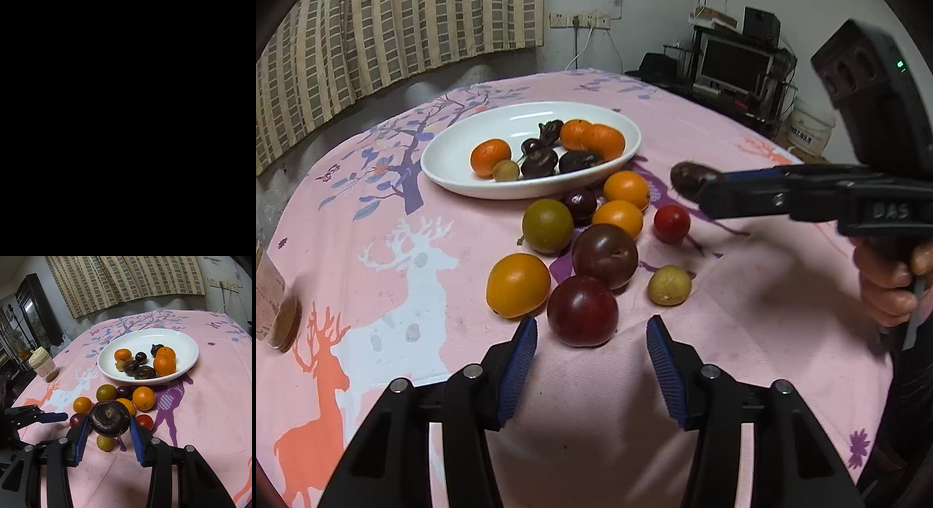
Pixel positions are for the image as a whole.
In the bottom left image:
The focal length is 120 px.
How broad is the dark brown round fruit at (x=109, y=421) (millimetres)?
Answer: Around 40 millimetres, I'd say.
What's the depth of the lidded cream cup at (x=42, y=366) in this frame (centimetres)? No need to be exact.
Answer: About 36 centimetres from the camera.
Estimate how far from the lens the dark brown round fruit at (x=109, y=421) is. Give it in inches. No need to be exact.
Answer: 4 inches from the camera.
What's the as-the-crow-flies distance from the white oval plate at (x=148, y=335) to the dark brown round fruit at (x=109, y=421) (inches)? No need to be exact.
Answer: Looks like 13 inches.
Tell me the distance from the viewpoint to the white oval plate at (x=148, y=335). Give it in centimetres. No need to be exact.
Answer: Approximately 35 centimetres.
